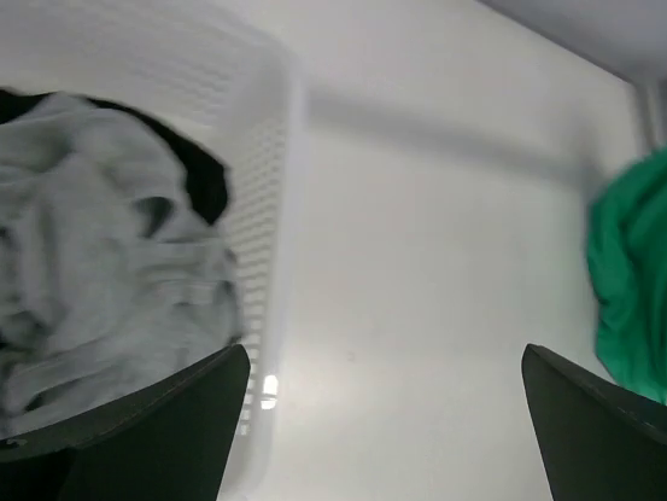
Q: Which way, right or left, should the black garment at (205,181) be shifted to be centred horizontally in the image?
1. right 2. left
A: 1
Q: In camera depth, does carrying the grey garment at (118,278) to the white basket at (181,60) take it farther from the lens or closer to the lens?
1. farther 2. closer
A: 1
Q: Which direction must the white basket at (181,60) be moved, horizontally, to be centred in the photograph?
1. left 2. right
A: 2
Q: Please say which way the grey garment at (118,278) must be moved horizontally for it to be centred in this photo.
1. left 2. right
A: 2
